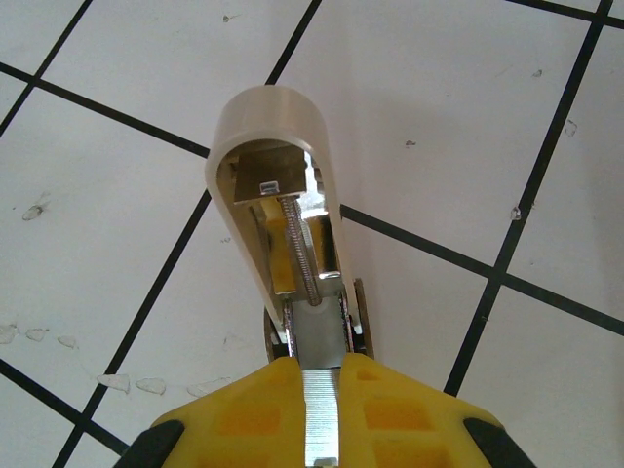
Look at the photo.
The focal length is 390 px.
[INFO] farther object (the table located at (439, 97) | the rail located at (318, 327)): The table
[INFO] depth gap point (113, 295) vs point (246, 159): 6.9cm
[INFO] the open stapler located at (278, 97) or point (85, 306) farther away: Point (85, 306)
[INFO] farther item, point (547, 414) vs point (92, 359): Point (92, 359)
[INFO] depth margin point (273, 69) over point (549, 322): 3.6cm
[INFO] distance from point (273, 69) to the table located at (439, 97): 6.3cm
